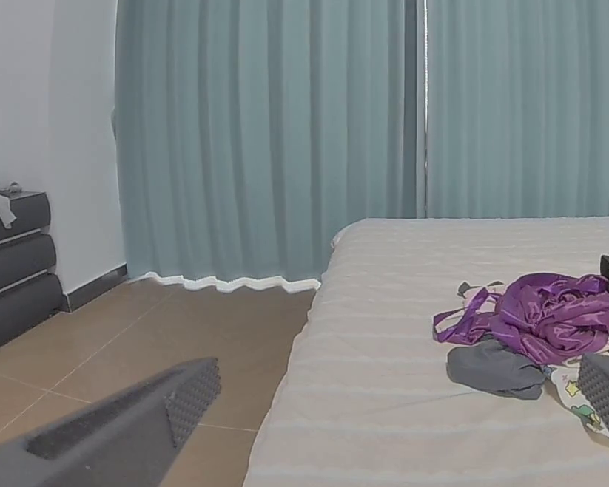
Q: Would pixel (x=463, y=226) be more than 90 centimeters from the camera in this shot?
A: Yes
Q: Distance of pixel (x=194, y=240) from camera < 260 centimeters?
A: Yes
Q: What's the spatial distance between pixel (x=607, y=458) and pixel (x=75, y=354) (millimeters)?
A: ~1646 millimeters
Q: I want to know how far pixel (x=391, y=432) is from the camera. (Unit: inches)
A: ~17.2 inches
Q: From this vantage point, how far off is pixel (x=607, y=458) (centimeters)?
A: ~30.9 centimeters
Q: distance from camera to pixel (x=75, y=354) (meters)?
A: ~1.423 meters
